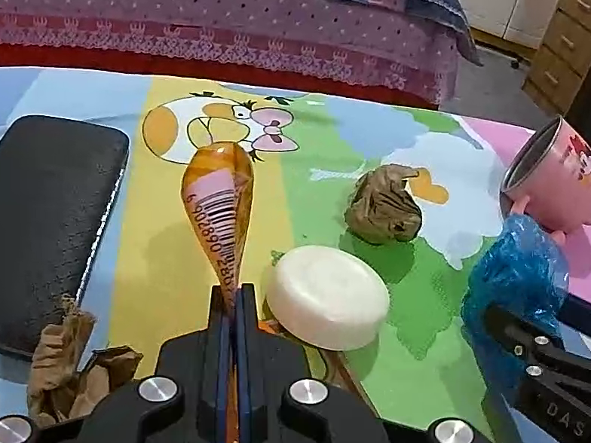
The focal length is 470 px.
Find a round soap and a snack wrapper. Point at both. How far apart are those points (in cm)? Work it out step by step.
Round soap: pixel (328, 298), depth ≈ 20.5 cm
Snack wrapper: pixel (218, 212), depth ≈ 12.4 cm
Offset across the image ≈ 6.5 cm
Depth offset = 20.5 - 12.4 = 8.1 cm
Distance = √(offset across the image² + depth offset²) = √(6.5² + 8.1²) = 10.4 cm
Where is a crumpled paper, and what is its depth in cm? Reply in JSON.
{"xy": [70, 370], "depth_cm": 14.7}
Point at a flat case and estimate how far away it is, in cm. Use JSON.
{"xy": [25, 234], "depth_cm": 21.5}
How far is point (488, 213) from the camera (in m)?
0.312
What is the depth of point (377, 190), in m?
0.247
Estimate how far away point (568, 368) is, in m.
0.147
